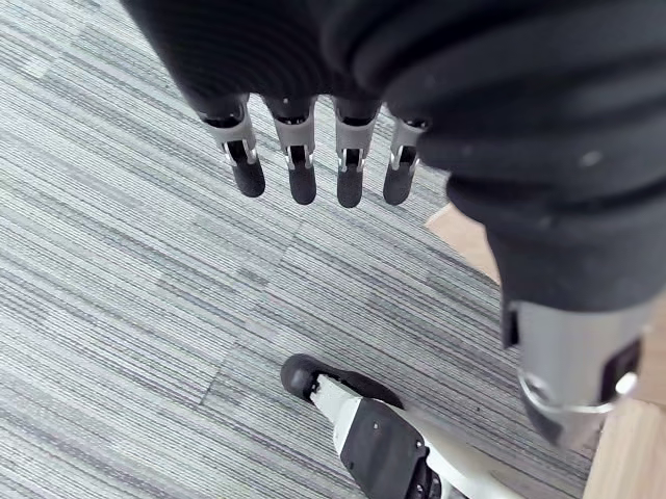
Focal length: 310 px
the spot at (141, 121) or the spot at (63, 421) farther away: The spot at (141, 121)
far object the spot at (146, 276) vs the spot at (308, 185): The spot at (146, 276)
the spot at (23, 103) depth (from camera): 48 cm
